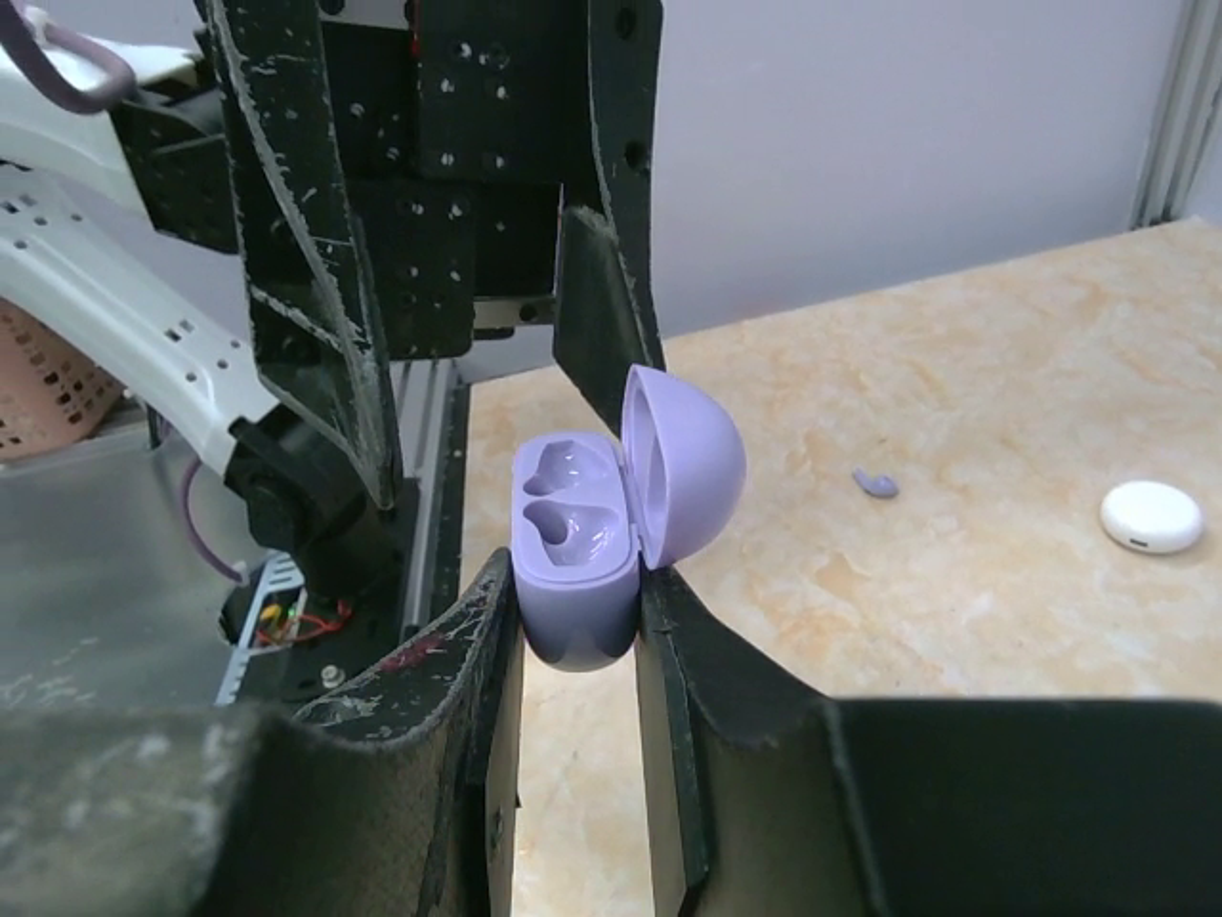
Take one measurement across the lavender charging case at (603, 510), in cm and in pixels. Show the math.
Physical span ≈ 4.6 cm
Opposite edges: (522, 614), (698, 391)
Span in pixels = √((698 − 522)² + (614 − 391)²) = 284 px
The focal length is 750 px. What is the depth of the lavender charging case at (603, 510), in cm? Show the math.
Depth = focal length × physical span / span in pixels = 750 × 4.6 / 284 = 12.1 cm
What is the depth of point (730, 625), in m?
0.446
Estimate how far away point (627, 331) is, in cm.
17.8
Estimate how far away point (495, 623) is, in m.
0.106
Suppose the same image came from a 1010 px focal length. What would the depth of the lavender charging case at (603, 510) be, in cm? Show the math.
Depth = focal length × physical span / span in pixels = 1010 × 4.6 / 284 = 16.4 cm
